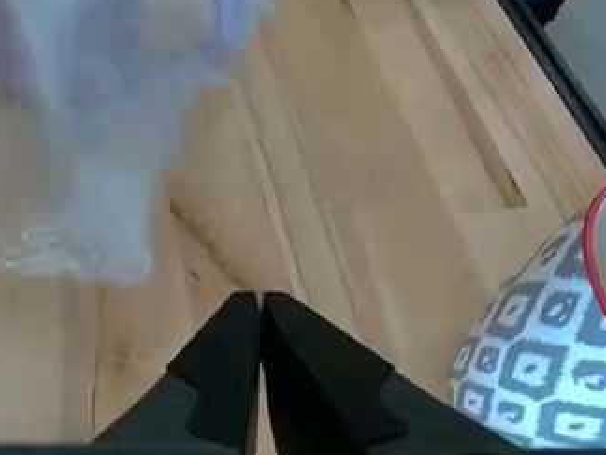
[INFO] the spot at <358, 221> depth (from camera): 0.307 metres
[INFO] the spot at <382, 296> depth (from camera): 0.289 metres
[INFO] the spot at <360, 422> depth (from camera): 0.064 metres
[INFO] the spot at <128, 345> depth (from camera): 0.242 metres
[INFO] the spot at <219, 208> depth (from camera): 0.289 metres
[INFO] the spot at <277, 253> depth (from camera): 0.285 metres
